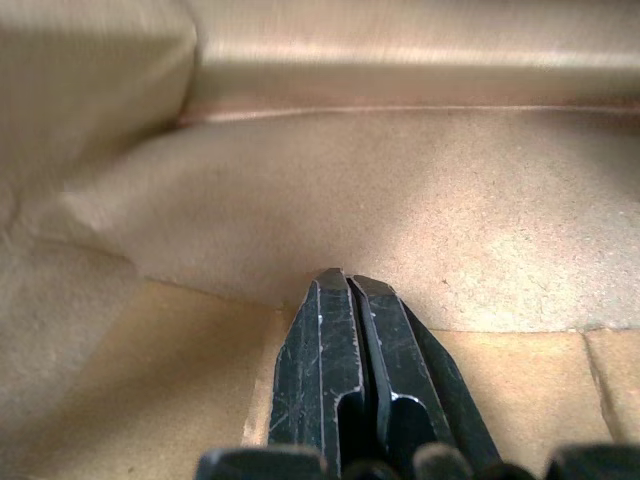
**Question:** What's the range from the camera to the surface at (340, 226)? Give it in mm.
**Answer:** Looks like 106 mm.

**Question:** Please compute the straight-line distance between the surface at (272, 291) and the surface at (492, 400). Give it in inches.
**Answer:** Straight line: 2.3 in.

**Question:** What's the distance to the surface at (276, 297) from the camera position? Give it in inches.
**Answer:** 3.9 in or so.

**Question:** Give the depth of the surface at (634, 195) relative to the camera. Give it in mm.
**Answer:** Maybe 108 mm.

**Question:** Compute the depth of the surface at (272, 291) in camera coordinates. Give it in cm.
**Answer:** That's 10.0 cm.

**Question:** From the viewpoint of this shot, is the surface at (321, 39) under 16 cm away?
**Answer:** yes

